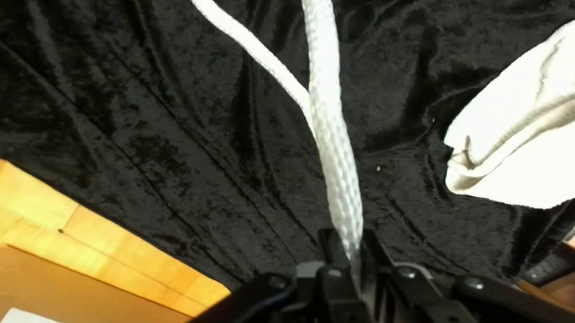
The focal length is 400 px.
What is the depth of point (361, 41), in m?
0.366
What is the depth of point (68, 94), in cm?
37.2
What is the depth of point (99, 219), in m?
0.439
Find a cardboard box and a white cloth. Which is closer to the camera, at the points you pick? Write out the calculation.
Cardboard box: at (23, 283), depth ≈ 41.6 cm
White cloth: at (536, 136), depth ≈ 37.1 cm
Depths: 37.1 < 41.6
Closer: white cloth
